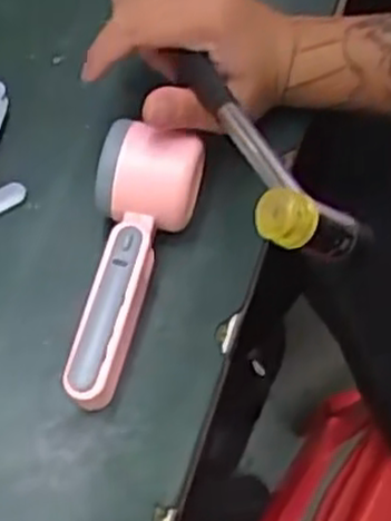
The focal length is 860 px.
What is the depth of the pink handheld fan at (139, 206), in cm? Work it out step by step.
Edge pixels: (160, 130), (92, 411)
Real size ~ 16.4 cm
Size in the image = sqrt((160 - 92)**2 + (411 - 130)**2) = 289 px
Depth = focal length * real size / size in the image = 860 * 16.4 / 289 = 48.8 cm
